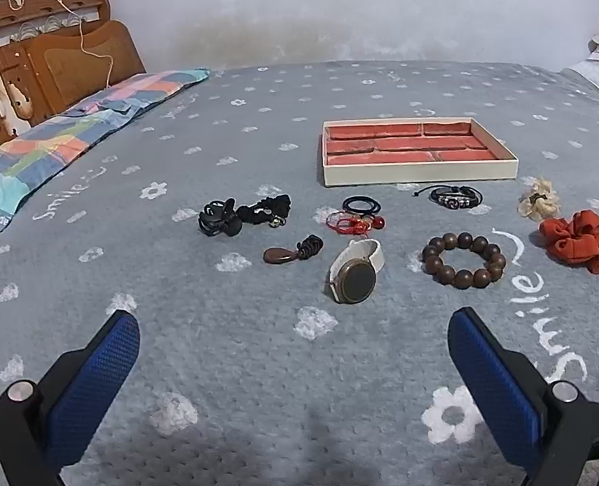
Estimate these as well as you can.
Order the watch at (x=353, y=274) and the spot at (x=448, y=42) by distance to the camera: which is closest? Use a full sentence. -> Comparing the watch at (x=353, y=274) with the spot at (x=448, y=42), the nearer to the camera is the watch at (x=353, y=274).
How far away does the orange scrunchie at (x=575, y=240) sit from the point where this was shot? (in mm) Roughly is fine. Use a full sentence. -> The camera sees the orange scrunchie at (x=575, y=240) at a depth of 341mm.
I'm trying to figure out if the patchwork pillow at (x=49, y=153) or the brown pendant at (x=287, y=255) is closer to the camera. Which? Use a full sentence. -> Looking at the patchwork pillow at (x=49, y=153) and the brown pendant at (x=287, y=255), the camera sits closer to the brown pendant.
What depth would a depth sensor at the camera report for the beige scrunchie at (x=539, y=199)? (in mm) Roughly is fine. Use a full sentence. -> The beige scrunchie at (x=539, y=199) has a depth from the camera of 432mm.
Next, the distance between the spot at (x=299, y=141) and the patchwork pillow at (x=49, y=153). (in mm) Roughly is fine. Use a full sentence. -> The actual distance between the spot at (x=299, y=141) and the patchwork pillow at (x=49, y=153) is close to 602mm.
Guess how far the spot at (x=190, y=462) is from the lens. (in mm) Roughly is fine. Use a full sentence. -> Relative to the camera, the spot at (x=190, y=462) sits at a depth of 229mm.
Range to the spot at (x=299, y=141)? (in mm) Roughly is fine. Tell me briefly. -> The spot at (x=299, y=141) lies at roughly 769mm from the camera.
